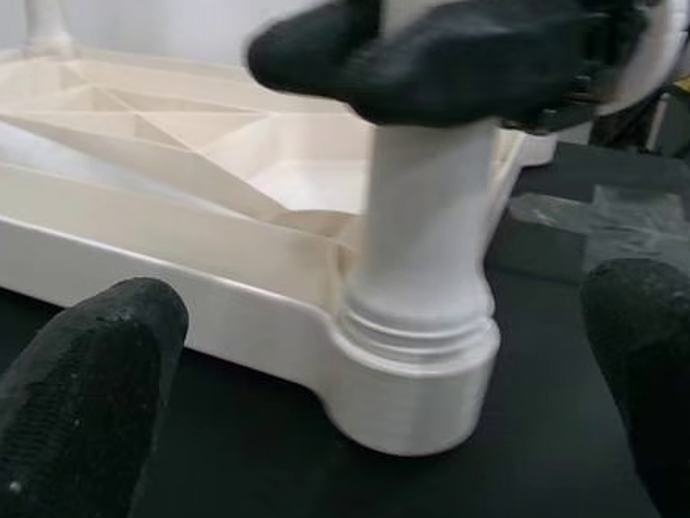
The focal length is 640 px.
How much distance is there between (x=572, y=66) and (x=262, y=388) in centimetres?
15.3

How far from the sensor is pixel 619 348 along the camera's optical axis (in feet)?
0.290

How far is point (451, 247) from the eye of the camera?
0.186m

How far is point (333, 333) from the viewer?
0.677 ft

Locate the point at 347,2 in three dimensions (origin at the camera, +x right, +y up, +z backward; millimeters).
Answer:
(1, 72, -177)

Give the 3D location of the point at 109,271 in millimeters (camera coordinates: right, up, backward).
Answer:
(-87, -5, -237)

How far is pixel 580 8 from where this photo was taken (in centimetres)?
16.2

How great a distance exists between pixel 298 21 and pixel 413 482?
5.77 inches

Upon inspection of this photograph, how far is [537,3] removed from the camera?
15.2cm

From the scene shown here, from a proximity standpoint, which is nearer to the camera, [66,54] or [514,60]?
[514,60]

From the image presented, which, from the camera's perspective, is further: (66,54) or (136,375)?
(66,54)

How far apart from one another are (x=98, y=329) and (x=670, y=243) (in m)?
0.409

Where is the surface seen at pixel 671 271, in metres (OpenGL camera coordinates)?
(0.044, -0.002, -0.086)

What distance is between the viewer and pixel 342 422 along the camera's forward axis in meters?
0.214

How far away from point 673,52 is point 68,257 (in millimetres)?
218

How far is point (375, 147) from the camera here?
0.590ft

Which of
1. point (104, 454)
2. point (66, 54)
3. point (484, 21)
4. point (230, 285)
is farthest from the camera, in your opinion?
point (66, 54)

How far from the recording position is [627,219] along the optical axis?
44.3cm

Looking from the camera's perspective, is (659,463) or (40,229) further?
(40,229)

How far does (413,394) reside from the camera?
19.8 centimetres

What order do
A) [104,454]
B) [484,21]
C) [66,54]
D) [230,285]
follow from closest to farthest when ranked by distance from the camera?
1. [104,454]
2. [484,21]
3. [230,285]
4. [66,54]

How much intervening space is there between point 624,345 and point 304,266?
0.145 metres

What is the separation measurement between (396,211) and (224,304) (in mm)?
76
